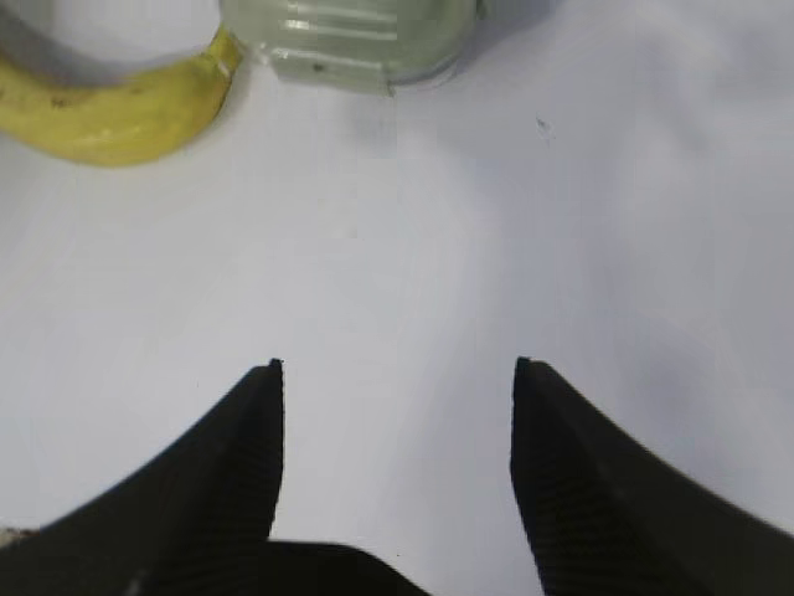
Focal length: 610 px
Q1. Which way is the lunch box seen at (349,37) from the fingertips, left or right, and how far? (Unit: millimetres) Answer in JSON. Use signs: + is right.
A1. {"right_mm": -14}

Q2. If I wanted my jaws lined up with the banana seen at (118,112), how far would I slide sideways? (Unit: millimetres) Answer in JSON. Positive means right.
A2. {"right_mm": -116}

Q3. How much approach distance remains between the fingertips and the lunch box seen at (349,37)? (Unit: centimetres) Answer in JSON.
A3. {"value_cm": 14.3}

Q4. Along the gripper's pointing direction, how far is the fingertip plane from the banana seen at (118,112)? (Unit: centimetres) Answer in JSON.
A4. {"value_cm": 17.5}

